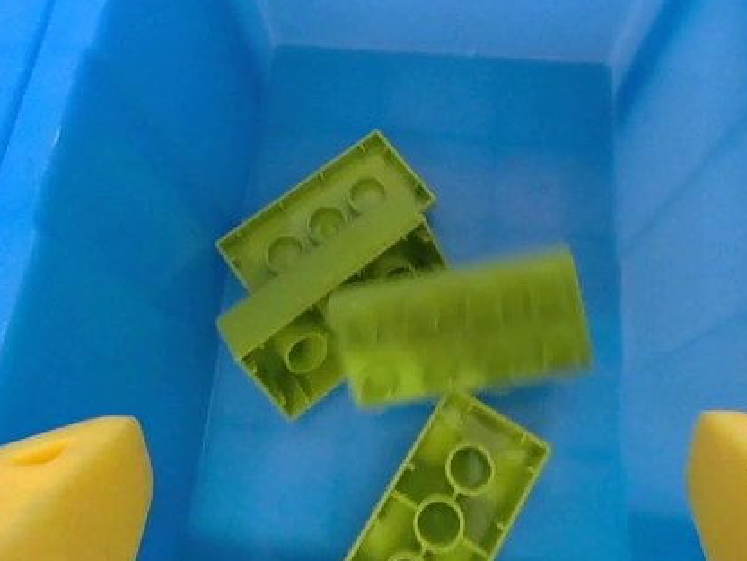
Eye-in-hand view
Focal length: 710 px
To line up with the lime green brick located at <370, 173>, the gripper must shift left.
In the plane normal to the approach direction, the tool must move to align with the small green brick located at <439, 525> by 7 millimetres to the right and 84 millimetres down.
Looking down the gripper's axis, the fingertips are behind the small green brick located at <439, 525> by 54 millimetres.
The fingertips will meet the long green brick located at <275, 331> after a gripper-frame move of 37 millimetres to the left, 48 millimetres down and 87 millimetres forward.
